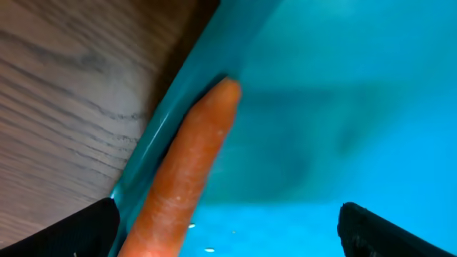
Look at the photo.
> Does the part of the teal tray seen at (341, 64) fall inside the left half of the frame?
no
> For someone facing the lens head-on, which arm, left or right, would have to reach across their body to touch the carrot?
left
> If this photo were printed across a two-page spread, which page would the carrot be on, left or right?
left
